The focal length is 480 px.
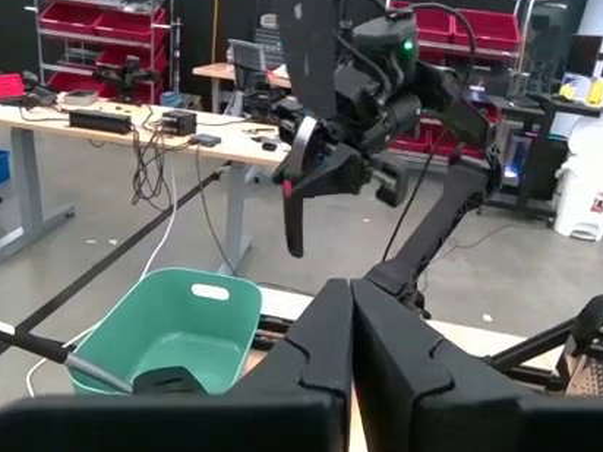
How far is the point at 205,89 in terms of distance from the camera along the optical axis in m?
4.818

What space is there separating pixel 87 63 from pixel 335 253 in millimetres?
3436

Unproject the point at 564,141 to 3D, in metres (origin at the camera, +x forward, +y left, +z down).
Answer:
(3.545, -1.994, -0.644)

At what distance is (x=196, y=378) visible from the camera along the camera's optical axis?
700mm

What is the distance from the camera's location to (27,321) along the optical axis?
209.7 centimetres

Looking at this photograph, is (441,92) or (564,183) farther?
(564,183)

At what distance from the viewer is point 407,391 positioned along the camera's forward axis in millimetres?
62

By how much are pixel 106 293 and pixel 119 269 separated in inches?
8.94

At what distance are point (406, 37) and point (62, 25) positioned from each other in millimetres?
5007

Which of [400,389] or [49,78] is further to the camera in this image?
[49,78]

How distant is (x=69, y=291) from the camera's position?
2326 mm

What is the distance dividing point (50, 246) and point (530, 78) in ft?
12.853

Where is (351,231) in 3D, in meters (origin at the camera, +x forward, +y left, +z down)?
(3.336, -0.355, 0.041)

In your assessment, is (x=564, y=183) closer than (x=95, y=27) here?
Yes

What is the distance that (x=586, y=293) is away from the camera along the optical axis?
9.360 ft

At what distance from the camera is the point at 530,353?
0.688 metres

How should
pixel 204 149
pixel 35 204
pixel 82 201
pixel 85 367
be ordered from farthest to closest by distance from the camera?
pixel 82 201
pixel 35 204
pixel 204 149
pixel 85 367

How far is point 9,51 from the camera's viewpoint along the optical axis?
483.5 centimetres

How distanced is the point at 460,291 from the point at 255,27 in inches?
130.12

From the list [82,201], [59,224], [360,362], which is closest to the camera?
[360,362]

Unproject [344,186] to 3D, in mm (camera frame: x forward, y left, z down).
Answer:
(507, -46, -42)

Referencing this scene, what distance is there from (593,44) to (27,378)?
13.012 ft

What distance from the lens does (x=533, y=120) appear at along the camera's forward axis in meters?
3.502
